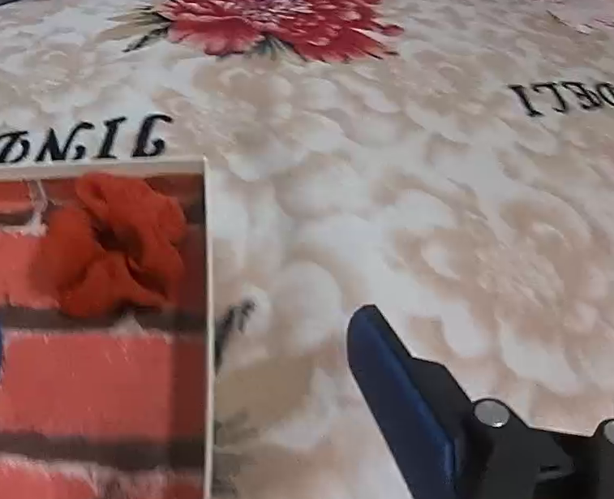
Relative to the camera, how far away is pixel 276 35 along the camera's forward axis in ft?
1.558

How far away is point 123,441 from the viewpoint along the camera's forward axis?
21.7cm

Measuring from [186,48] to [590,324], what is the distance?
1.394 feet

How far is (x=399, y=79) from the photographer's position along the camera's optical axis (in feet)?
1.416

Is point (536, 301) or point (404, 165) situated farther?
point (404, 165)

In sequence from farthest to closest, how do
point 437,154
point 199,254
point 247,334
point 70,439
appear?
point 437,154
point 199,254
point 247,334
point 70,439

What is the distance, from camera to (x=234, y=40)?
466mm

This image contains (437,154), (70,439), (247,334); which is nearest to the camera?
(70,439)

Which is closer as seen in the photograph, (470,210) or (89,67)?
(470,210)

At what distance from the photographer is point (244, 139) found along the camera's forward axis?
14.40 inches

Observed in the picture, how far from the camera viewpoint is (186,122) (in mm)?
378

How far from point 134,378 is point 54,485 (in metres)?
0.070

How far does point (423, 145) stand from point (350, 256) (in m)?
0.128

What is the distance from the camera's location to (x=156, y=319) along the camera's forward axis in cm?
26.6

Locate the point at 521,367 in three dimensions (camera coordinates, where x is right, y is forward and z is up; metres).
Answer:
(0.123, 0.257, -0.067)

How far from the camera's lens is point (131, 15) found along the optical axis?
20.33 inches

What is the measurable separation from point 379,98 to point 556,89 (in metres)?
0.204

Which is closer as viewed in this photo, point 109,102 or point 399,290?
point 399,290

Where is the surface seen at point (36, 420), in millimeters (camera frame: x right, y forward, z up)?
(-129, 215, -92)

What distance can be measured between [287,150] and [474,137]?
15.6 cm

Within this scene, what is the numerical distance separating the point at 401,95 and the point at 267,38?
156 mm

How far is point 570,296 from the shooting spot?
0.288m

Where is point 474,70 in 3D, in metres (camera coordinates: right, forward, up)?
(0.174, 0.455, 0.165)
